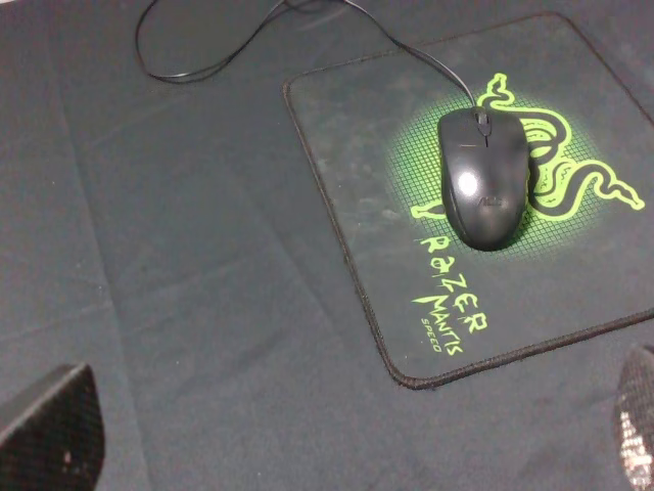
1. Ignore everything else; how wide is the black mouse at x=484, y=150? No need to be exact. Answer in a sentence.
Edge to edge, the black mouse at x=484, y=150 spans 5 cm.
2. For this image, determine the depth of the black mouse at x=484, y=150. No need to be exact. Answer in a sentence.
From the lens, the black mouse at x=484, y=150 is about 40 cm away.
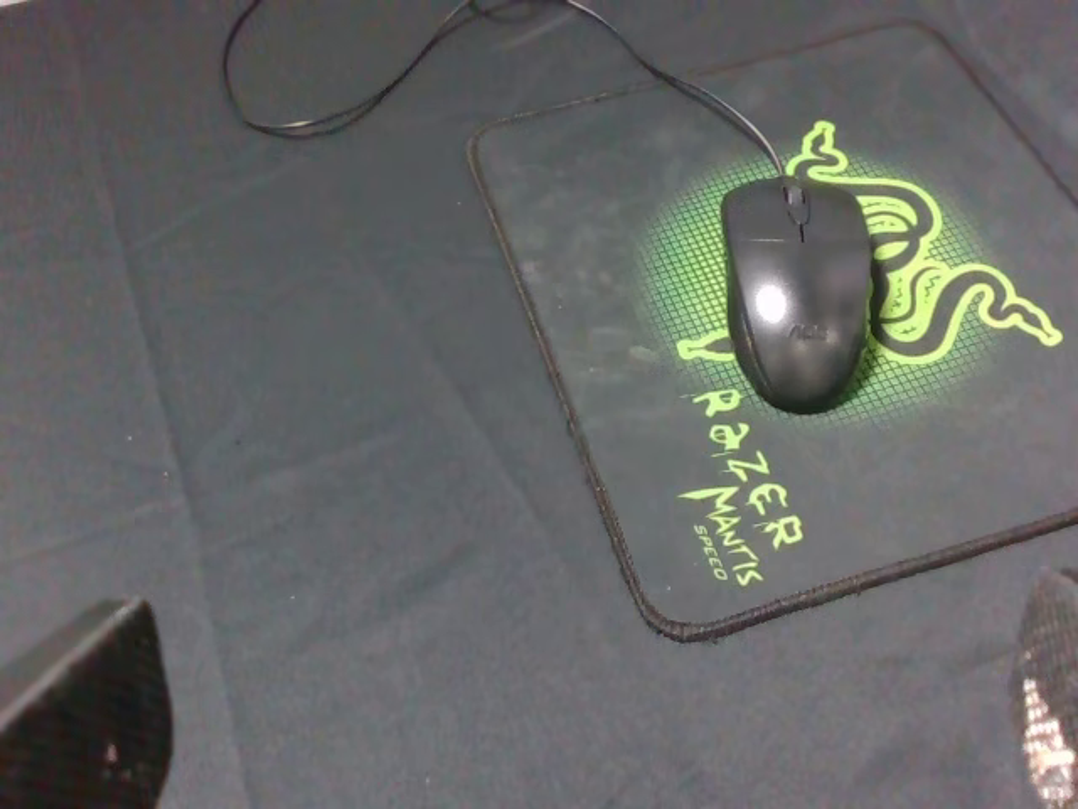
3. For this image, determine the depth of the black mouse at x=799, y=248. No need to be exact. Answer in a sentence.
From the lens, the black mouse at x=799, y=248 is about 40 cm away.
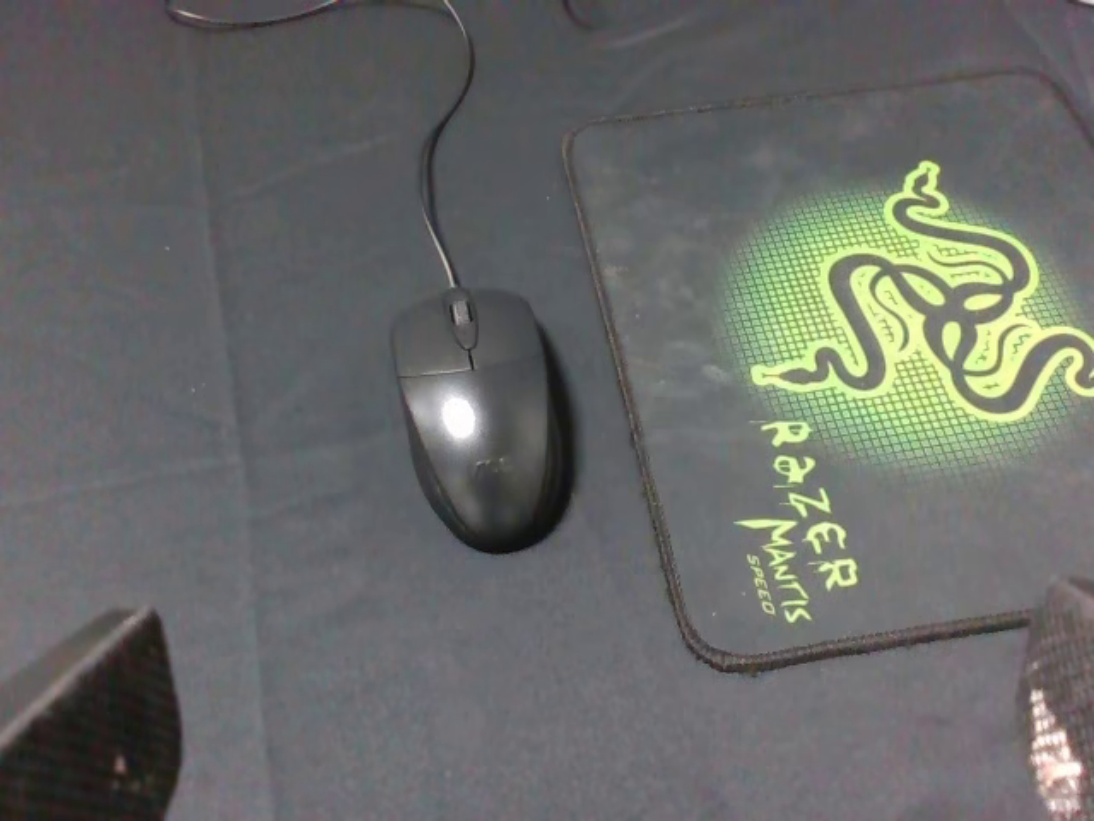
4. For this image, determine the depth of the black mouse at x=481, y=409. No need to be exact. Answer in a sentence.
From the lens, the black mouse at x=481, y=409 is about 38 cm away.
